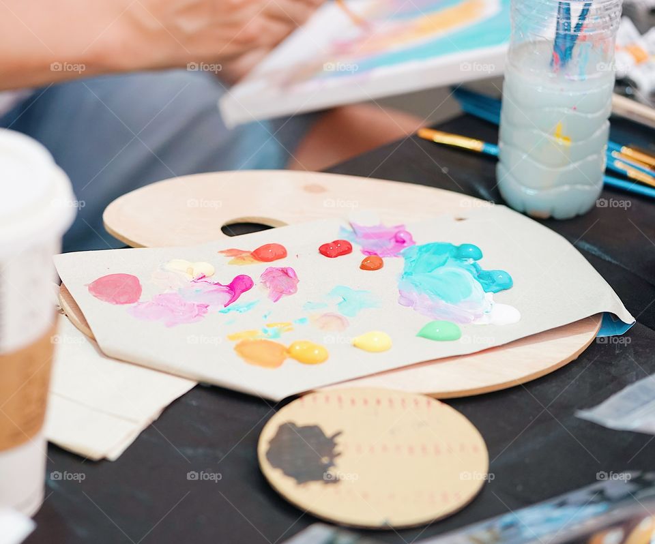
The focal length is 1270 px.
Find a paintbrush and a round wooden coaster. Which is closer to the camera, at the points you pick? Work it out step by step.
Paintbrush: pixel (458, 141), depth: about 79.7 cm
Round wooden coaster: pixel (374, 458), depth: about 52.2 cm
Comparison: 52.2 < 79.7
Answer: round wooden coaster
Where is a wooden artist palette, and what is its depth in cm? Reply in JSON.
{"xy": [330, 199], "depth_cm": 71.4}
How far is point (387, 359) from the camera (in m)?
0.575
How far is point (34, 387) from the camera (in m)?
0.483
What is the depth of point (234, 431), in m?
0.549
